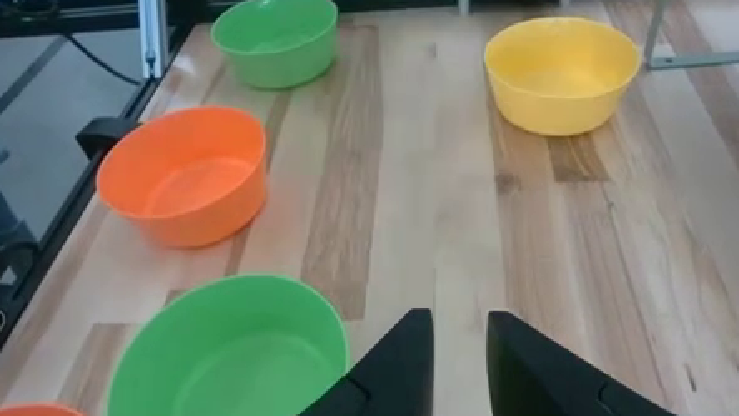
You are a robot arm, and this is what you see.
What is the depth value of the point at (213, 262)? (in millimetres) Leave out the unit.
383
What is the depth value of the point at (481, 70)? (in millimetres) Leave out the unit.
508
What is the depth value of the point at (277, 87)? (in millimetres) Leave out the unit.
530
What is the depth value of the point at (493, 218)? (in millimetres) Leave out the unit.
374
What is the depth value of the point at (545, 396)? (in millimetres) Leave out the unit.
69
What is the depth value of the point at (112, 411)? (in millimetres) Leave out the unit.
260
